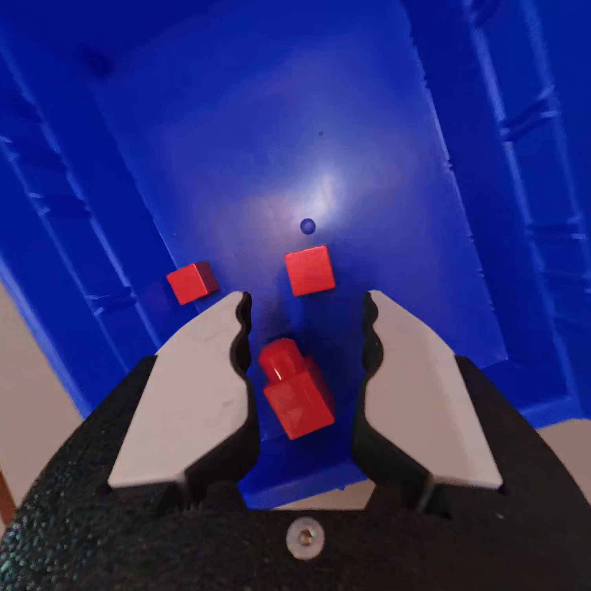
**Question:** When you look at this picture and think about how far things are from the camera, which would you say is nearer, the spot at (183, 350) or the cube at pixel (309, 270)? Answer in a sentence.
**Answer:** Of the cube at pixel (309, 270) and the spot at (183, 350), the one nearer the lens is the spot at (183, 350).

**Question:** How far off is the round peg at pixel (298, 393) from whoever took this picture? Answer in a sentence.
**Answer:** The round peg at pixel (298, 393) is at a depth of 18.8 cm.

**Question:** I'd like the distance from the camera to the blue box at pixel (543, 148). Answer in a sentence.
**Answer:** The estimated depth of the blue box at pixel (543, 148) from the camera is 12.5 cm.

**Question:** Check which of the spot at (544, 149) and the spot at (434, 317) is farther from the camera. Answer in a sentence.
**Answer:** Depth comparison of the spot at (544, 149) and the spot at (434, 317): the farther is the spot at (434, 317).

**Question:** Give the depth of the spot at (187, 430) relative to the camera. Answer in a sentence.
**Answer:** From the viewpoint of this photo, the spot at (187, 430) is 6.9 cm away.

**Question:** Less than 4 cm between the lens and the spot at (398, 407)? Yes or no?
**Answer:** no

